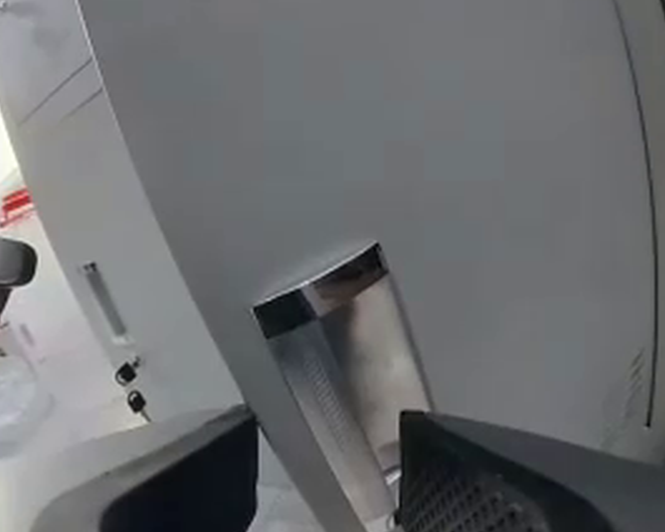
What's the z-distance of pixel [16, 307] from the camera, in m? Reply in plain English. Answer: It's 0.716 m away.
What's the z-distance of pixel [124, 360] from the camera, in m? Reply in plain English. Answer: It's 0.444 m away.
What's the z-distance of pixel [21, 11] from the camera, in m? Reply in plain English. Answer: It's 0.288 m away.
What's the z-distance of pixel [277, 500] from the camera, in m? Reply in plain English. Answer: It's 0.439 m away.
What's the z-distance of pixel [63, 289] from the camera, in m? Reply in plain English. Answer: It's 0.735 m away.
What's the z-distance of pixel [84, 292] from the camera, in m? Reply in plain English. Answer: It's 0.421 m away.
